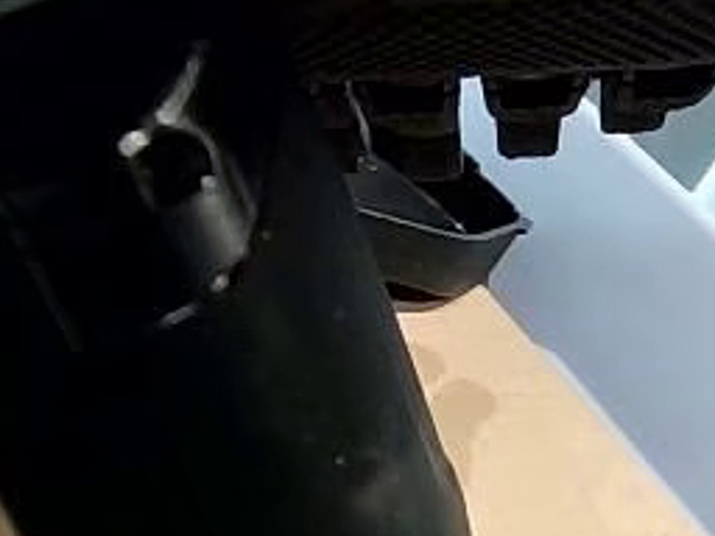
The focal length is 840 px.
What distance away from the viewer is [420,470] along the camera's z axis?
0.074 meters

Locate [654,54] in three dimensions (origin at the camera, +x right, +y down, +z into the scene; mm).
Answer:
(27, -20, 78)

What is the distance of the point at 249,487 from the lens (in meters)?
0.066

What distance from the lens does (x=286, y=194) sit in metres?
0.066

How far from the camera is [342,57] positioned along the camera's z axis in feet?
0.245

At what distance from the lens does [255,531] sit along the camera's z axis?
2.62 inches

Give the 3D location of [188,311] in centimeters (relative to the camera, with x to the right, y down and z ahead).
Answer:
(-1.2, 0.3, 6.2)

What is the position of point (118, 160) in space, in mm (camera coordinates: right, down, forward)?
(-16, -7, 59)

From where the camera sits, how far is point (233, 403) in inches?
2.53

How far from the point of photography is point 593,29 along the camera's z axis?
0.243 feet

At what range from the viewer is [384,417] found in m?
0.071

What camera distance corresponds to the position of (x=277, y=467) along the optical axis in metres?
0.066
